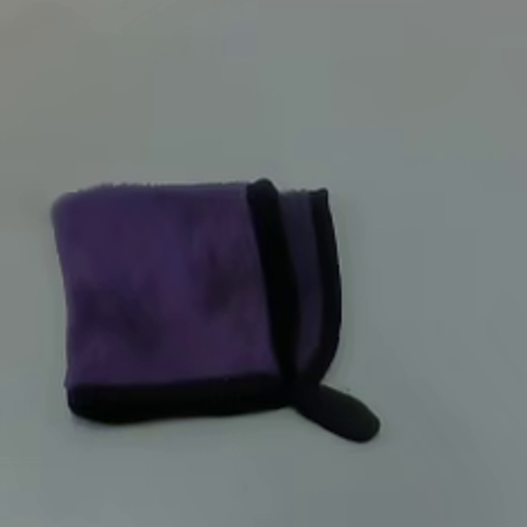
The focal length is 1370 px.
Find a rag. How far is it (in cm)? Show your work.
Pixel: (195, 304)
Edges: (66, 321), (339, 309)
Size in pixels = sqrt((339 - 66)**2 + (321 - 309)**2) = 273 px
Real size ~ 11.6 cm
Depth = focal length * real size / size in pixels = 1370 * 11.6 / 273 = 58.2 cm
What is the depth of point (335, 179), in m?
0.627
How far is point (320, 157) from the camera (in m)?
0.633
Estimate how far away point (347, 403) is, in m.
0.567
